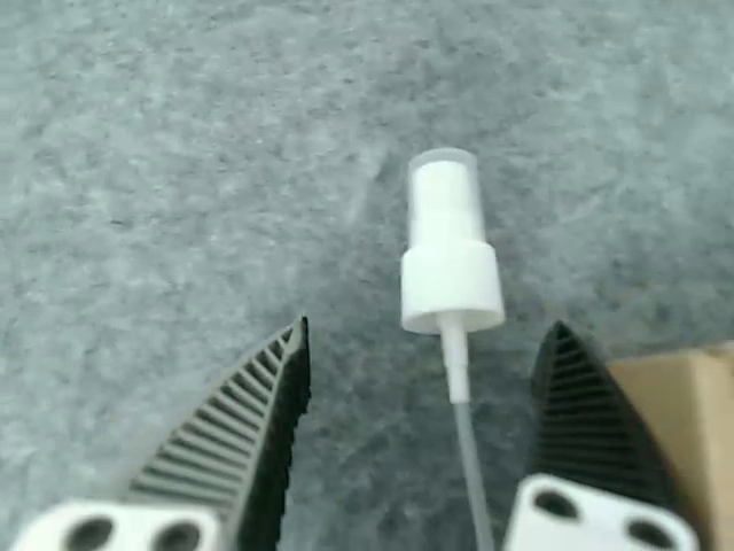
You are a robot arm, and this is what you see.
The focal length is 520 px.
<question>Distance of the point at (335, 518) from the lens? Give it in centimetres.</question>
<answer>13.0 centimeters</answer>
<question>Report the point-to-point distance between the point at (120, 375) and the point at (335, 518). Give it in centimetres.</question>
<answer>6.9 centimeters</answer>
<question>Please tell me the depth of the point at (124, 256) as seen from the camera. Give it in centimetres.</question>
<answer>15.0 centimeters</answer>
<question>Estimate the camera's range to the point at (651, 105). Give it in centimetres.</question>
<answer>15.5 centimeters</answer>
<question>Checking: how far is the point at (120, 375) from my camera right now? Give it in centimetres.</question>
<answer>14.1 centimeters</answer>
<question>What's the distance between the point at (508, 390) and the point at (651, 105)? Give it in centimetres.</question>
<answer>9.7 centimeters</answer>
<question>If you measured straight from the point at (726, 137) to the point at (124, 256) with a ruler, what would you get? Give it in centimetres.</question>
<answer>17.9 centimeters</answer>
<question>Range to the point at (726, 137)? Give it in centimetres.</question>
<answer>15.2 centimeters</answer>
